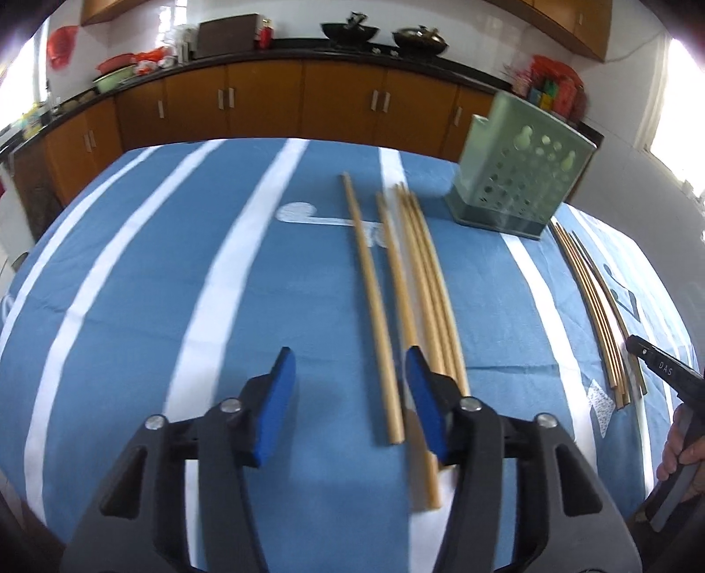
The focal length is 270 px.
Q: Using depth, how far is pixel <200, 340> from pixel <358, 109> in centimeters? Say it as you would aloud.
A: One hundred thirty-four centimetres.
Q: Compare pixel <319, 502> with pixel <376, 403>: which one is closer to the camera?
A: Pixel <319, 502>.
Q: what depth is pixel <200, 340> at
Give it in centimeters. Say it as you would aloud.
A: Fourteen centimetres.
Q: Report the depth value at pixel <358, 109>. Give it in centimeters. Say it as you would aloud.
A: One hundred thirteen centimetres.
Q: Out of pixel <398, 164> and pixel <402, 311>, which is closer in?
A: Pixel <402, 311>.
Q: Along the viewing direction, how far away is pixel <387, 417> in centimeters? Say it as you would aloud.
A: Thirteen centimetres.
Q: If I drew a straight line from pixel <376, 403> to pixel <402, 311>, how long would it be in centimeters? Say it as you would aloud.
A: Six centimetres.
